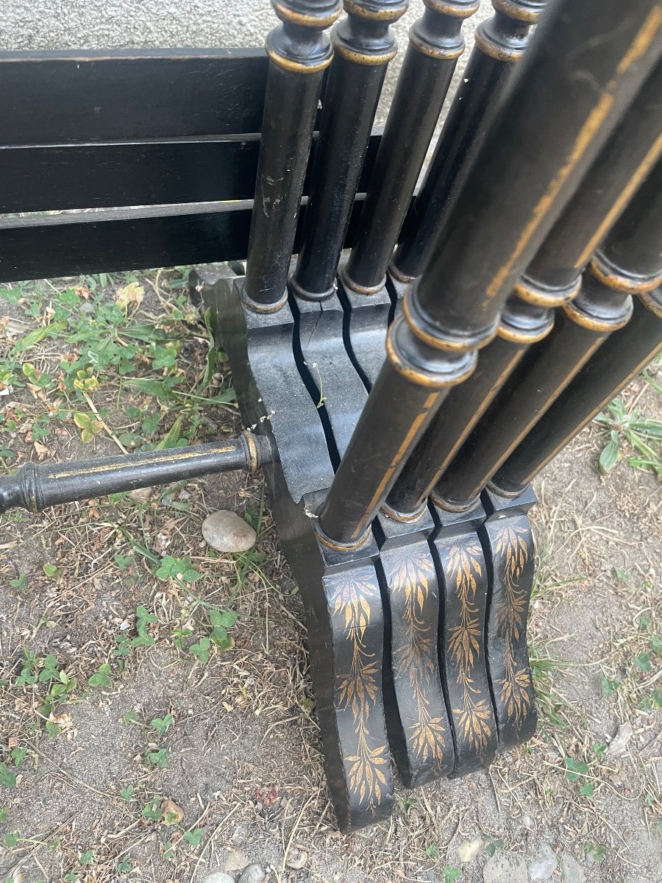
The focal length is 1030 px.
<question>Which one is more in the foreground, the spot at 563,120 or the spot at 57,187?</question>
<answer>The spot at 563,120, it seems.</answer>
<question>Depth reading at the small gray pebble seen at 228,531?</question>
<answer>Looks like 685 mm.</answer>
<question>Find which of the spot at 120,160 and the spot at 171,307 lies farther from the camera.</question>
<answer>The spot at 171,307 is the farther one.</answer>
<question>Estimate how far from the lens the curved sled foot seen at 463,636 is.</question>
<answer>About 622 mm from the camera.</answer>
